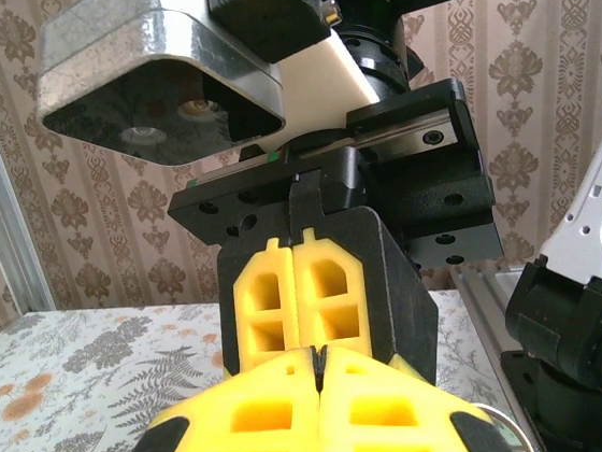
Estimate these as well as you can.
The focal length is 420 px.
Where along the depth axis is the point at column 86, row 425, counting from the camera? 45.0 centimetres
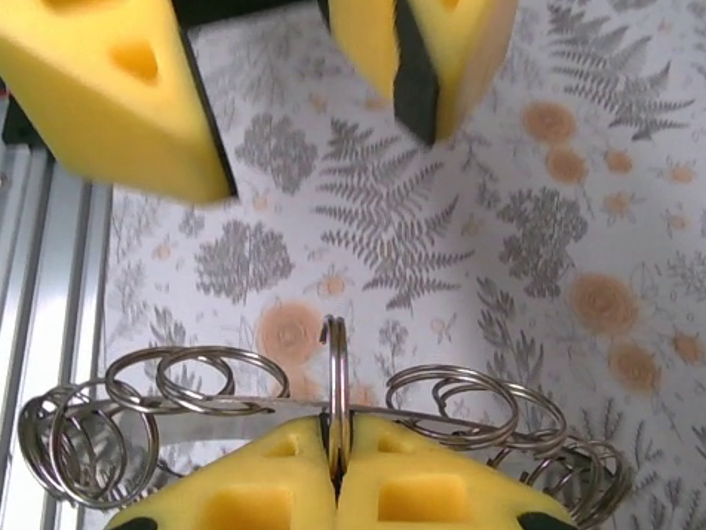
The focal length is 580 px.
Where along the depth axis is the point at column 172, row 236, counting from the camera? 37.8 centimetres
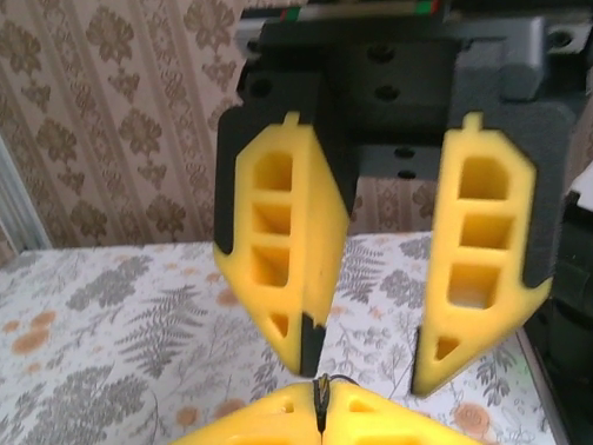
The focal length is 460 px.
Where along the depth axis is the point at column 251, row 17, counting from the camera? 13.0 centimetres
